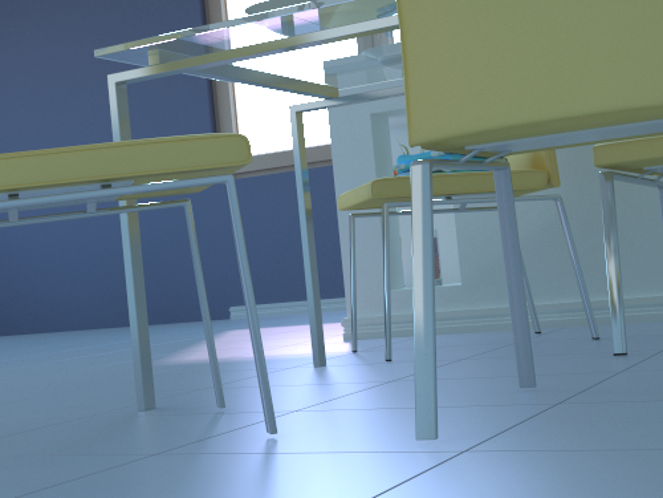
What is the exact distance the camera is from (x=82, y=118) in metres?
6.44

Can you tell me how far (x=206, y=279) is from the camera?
6.11m

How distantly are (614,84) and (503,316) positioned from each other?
1.91 metres

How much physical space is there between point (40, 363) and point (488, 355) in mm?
1701

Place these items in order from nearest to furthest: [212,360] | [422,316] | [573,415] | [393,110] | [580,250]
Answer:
[422,316] < [573,415] < [212,360] < [580,250] < [393,110]

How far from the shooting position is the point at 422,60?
1.33 metres

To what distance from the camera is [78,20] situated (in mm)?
6437

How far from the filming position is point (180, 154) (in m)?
1.43

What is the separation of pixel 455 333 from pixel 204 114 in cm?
323

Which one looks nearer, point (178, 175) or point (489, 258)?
point (178, 175)

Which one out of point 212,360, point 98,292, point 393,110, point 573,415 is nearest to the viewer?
point 573,415

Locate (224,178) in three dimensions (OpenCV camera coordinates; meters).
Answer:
(-0.13, -0.09, 1.44)

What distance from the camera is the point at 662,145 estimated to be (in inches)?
81.4

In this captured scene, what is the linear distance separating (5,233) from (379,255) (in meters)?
3.99

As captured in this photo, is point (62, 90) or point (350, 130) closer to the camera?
point (350, 130)

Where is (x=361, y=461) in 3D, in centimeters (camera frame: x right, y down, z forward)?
(3, 22, 122)

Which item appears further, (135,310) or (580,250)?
(580,250)

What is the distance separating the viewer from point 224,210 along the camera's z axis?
6.05m

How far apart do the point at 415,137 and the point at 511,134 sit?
106 millimetres

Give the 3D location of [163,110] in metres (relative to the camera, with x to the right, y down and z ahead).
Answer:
(-0.89, -0.73, 6.20)

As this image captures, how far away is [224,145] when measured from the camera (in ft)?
4.73

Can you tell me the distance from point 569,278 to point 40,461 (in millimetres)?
1887

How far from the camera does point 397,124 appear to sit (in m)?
3.57
